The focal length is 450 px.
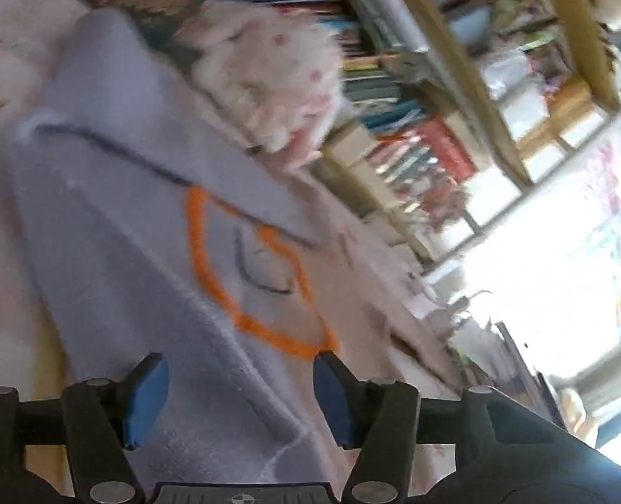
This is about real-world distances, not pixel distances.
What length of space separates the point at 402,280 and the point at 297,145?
325 millimetres

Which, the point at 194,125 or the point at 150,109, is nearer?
the point at 150,109

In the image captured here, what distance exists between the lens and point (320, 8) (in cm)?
61.5

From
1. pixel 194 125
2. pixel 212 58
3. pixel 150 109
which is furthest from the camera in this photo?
pixel 212 58

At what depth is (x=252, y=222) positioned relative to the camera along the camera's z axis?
1.204 feet

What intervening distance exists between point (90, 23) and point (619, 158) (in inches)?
69.49

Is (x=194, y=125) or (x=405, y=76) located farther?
(x=405, y=76)

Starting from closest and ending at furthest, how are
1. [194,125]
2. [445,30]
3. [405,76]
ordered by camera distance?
1. [194,125]
2. [445,30]
3. [405,76]

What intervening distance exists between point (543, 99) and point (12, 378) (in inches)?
35.26

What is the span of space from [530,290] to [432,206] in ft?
3.886

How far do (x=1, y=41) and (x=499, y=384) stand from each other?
2.462 feet

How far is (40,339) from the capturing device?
0.148 m

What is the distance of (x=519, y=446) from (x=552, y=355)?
294.2 cm

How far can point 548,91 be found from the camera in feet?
2.525

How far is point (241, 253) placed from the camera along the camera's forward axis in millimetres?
315

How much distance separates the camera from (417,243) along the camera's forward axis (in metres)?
0.958

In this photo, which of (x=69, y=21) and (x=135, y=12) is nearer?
(x=69, y=21)

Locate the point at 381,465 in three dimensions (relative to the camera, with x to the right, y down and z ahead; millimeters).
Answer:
(13, 36, 70)

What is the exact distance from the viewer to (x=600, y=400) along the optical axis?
9.522 feet

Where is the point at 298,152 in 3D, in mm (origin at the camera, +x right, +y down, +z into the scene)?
(-14, -134, 595)

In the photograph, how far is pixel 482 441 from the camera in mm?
75

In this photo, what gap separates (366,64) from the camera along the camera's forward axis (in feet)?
2.348

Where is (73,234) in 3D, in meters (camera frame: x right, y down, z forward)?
(-0.100, -0.008, 0.170)
